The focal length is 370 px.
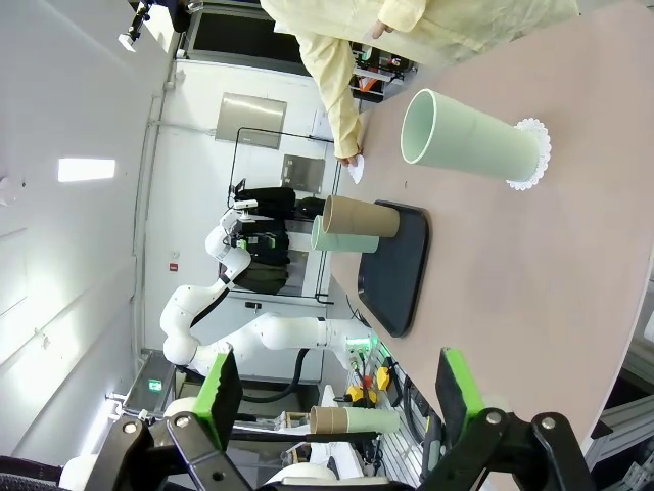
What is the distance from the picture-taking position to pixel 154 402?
3985 millimetres

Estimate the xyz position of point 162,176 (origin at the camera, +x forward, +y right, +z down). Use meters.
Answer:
(4.227, -2.072, -1.016)

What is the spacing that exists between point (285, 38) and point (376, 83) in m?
1.638

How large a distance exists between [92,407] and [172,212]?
8.259 ft

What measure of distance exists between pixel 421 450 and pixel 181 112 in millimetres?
4487

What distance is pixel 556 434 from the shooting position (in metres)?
0.089

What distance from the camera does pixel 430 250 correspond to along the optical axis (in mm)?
659

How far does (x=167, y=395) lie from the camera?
421.5 cm

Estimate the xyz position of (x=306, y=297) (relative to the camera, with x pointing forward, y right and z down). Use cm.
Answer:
(482.4, -30.5, 51.1)

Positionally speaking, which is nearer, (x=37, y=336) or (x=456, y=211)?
(x=456, y=211)

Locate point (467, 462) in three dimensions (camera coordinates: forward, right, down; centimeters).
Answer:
(8.3, 3.7, 5.4)

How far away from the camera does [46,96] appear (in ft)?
5.405

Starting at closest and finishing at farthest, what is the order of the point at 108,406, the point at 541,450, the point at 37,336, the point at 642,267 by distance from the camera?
the point at 541,450 < the point at 642,267 < the point at 37,336 < the point at 108,406

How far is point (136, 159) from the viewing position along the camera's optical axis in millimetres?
3680

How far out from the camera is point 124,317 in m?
3.939

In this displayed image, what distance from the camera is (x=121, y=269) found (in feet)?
12.083

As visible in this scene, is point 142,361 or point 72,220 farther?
point 142,361

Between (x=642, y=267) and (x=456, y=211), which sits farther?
(x=456, y=211)

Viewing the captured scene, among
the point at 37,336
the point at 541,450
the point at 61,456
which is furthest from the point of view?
the point at 61,456

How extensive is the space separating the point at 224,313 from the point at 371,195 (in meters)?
3.977

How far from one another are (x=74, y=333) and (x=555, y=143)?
10.815 feet

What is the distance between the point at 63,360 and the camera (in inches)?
90.92

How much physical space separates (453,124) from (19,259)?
242.4 centimetres
